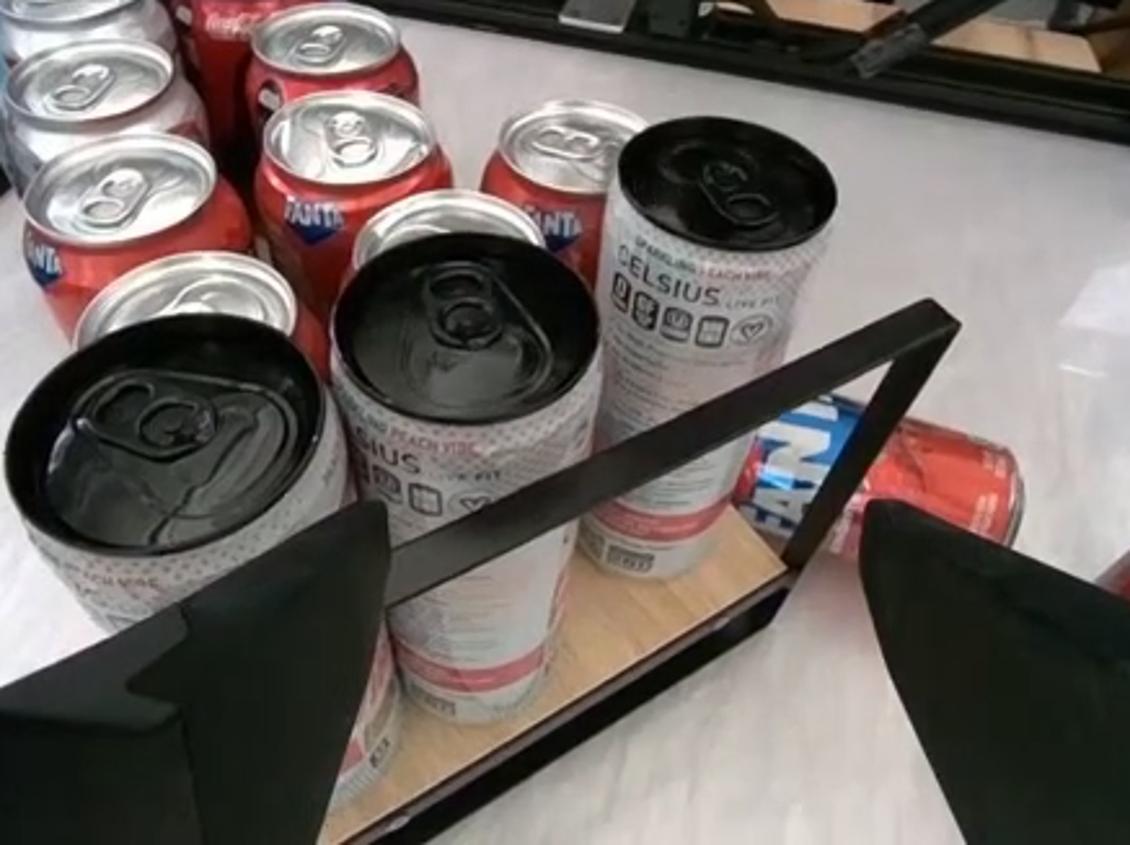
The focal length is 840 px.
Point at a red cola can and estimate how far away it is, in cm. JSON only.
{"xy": [352, 148], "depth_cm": 26.0}
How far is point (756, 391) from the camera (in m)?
0.187
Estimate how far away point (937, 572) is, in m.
0.087
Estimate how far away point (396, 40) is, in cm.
31.0
